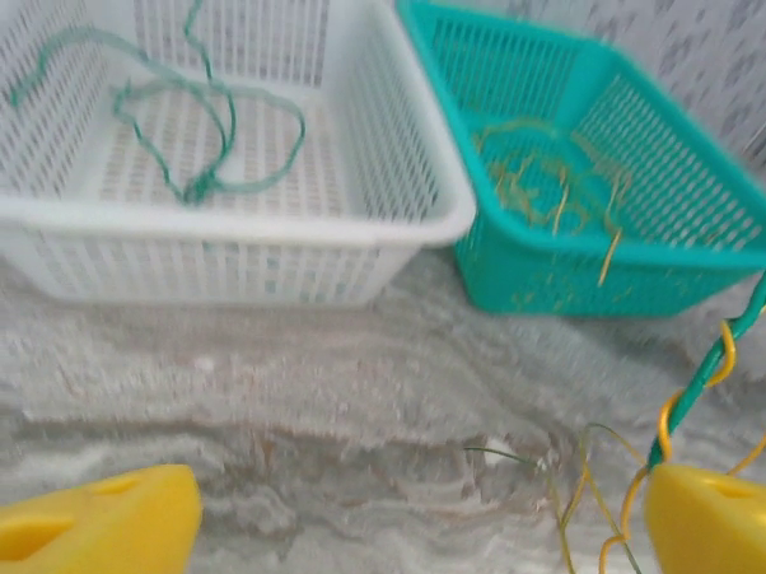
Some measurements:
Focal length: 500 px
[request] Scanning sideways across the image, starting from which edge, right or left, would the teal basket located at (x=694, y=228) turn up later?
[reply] left
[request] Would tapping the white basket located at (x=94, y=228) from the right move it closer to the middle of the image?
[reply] no
